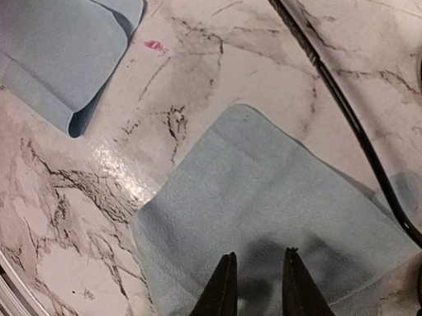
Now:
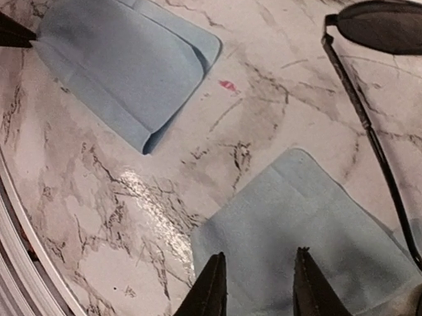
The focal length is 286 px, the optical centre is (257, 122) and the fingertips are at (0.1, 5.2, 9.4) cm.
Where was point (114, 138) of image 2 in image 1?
[47, 127]
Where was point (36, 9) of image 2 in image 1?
out of view
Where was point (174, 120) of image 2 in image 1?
[102, 96]
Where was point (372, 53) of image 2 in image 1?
out of view
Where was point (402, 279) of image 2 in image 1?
[392, 251]
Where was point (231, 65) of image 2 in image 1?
[157, 23]
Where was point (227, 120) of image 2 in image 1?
[156, 84]
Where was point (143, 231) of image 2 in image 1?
[87, 225]
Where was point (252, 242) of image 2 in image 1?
[202, 223]
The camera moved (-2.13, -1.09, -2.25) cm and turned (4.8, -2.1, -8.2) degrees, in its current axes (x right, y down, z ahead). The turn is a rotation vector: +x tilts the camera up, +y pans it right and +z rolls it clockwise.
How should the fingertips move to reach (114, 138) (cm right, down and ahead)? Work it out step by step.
In image 1: (47, 127)
Lens distortion: too large to triangulate
Depth by eye ≈ 13.8 cm
Right of the camera ≈ -7.5 cm
Down from the camera ≈ 0.8 cm
Offset = (right, down, depth) - fingertips = (-7.5, 0.8, 13.8) - (0.1, 5.2, 9.4) = (-7.6, -4.4, 4.4) cm
Between the fingers? no
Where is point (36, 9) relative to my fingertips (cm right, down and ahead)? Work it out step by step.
In image 1: out of view, so can't triangulate
Depth by eye ≈ 16.2 cm
Right of the camera ≈ -17.0 cm
Down from the camera ≈ -8.7 cm
Offset = (right, down, depth) - fingertips = (-17.0, -8.7, 16.2) - (0.1, 5.2, 9.4) = (-17.1, -13.9, 6.8) cm
Between the fingers? no
